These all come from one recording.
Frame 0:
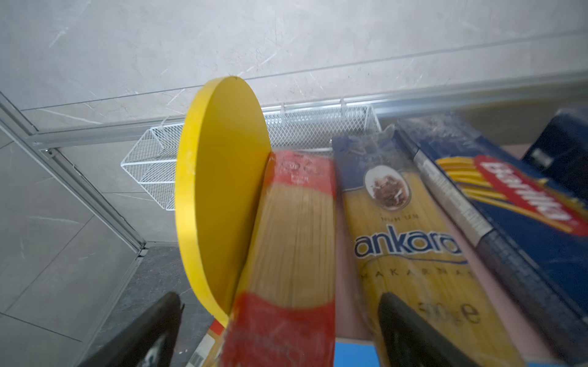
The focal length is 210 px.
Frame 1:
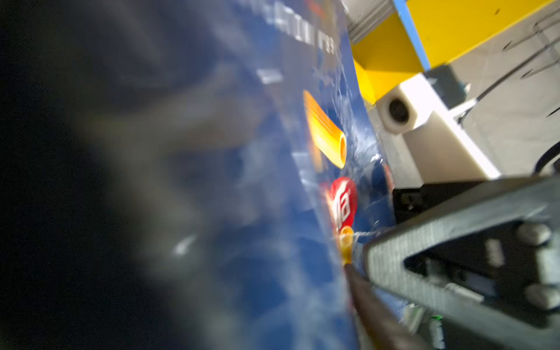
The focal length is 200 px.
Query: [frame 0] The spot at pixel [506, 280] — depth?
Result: About 142 millimeters
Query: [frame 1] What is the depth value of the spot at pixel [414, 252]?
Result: About 79 millimeters
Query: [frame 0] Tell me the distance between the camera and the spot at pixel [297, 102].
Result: About 383 millimeters
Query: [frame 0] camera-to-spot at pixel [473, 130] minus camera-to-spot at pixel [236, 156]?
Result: About 60 millimeters
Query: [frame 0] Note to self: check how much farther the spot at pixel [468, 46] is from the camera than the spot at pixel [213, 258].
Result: About 178 millimeters
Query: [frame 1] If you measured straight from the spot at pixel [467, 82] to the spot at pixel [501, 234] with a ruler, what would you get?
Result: About 636 millimeters
